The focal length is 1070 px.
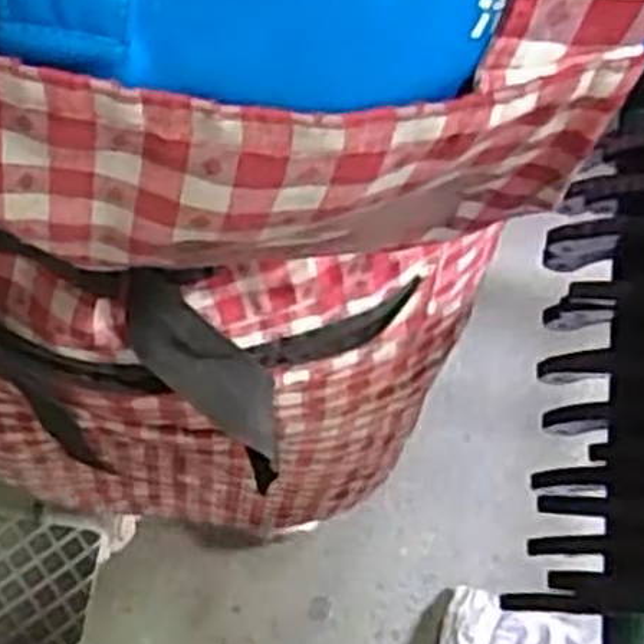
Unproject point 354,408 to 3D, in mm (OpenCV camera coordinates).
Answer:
(16, 46, 572)

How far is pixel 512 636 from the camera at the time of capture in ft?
3.93

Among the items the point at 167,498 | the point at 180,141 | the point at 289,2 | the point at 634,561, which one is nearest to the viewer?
the point at 289,2

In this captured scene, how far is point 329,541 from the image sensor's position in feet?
4.13

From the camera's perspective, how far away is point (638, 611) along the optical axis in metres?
0.49

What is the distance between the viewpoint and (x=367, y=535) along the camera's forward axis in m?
1.26

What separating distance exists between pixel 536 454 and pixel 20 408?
748 millimetres

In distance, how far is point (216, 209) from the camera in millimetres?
235

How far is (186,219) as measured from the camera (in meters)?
0.24

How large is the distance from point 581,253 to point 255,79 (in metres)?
0.36

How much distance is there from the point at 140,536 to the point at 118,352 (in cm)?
86.4

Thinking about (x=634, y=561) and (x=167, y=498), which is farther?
(x=167, y=498)

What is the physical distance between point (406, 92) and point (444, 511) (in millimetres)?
1090

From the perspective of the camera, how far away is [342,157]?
22.0 centimetres

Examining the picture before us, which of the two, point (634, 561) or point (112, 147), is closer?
point (112, 147)

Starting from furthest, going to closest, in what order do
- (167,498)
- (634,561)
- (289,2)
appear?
1. (167,498)
2. (634,561)
3. (289,2)

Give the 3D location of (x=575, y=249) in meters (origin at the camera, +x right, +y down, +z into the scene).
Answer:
(0.123, -0.036, 0.543)

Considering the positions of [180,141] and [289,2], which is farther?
[180,141]

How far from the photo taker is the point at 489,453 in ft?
4.17

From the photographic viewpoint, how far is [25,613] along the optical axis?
3.535 feet

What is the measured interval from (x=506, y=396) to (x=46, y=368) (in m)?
0.90

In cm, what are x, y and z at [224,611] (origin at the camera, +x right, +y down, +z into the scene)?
(-11.2, 33.0, 122.1)

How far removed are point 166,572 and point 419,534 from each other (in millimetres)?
294
